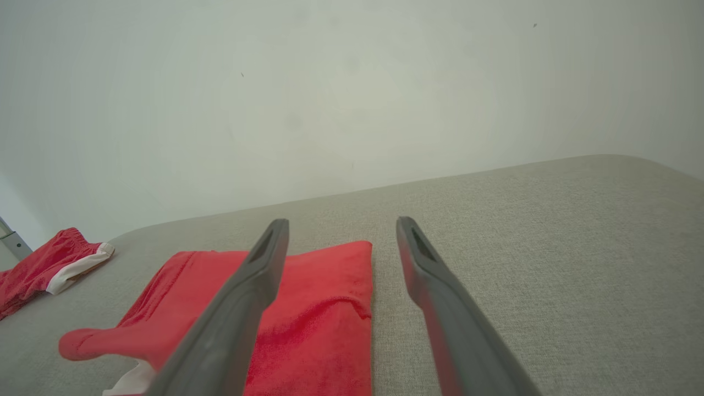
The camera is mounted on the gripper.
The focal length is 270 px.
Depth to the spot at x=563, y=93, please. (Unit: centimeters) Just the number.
49.9
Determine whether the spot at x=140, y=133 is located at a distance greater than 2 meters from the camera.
nope
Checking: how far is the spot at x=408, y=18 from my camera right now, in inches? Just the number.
19.0
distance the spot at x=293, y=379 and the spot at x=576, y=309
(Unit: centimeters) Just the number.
20.3
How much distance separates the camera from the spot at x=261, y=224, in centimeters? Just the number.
42.6
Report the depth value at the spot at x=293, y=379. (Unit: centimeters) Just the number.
16.9
